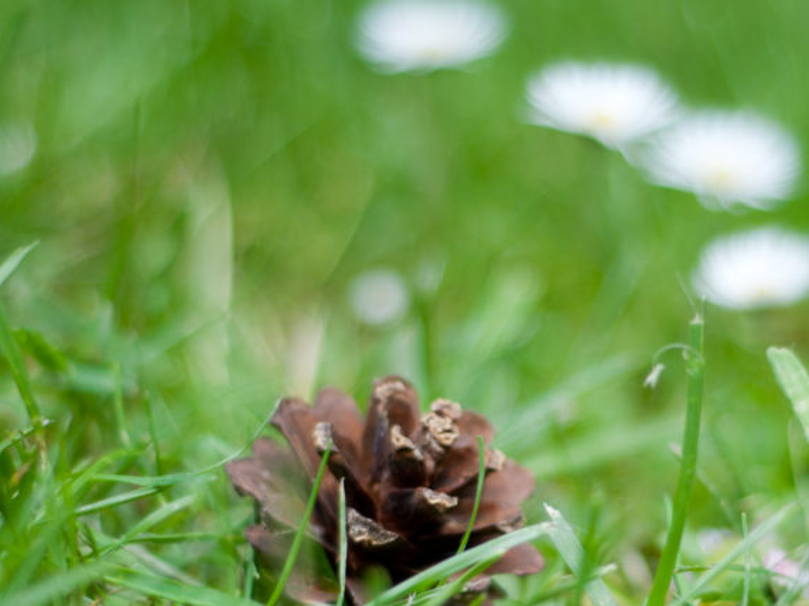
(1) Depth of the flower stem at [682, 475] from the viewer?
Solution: approx. 235 mm
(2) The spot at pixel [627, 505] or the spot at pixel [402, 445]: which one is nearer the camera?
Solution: the spot at pixel [402, 445]
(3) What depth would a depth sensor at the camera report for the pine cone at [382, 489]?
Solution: approx. 238 mm
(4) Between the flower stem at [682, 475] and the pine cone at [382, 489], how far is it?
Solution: approx. 43 mm
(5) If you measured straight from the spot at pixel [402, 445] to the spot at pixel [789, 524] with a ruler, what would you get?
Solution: approx. 70 mm
